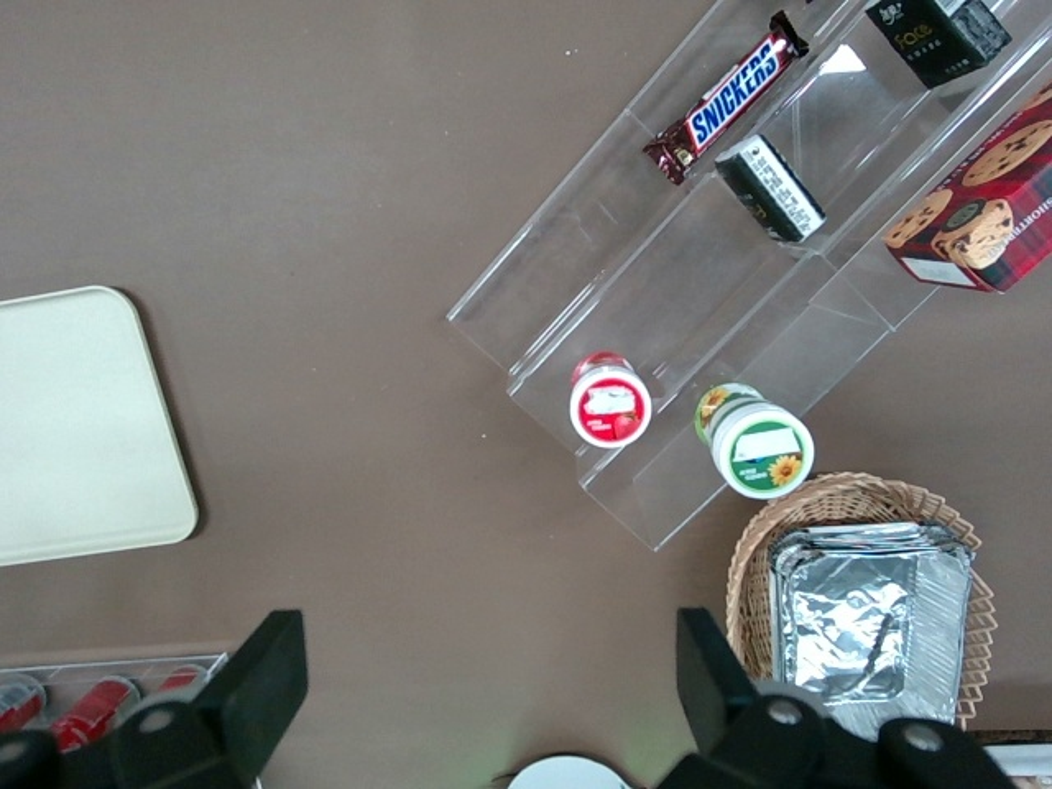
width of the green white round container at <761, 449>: 5.0 cm.
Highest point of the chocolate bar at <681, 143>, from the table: 5.4 cm.
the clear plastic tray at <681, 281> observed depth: 48.8 cm.
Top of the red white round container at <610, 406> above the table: 17.3 cm.
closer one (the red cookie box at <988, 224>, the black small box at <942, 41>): The red cookie box.
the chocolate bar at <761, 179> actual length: 7.6 cm.
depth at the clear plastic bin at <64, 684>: 70.3 cm.
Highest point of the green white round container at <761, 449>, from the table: 23.6 cm.
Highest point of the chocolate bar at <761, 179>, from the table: 14.6 cm.
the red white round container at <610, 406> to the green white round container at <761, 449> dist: 10.4 cm.
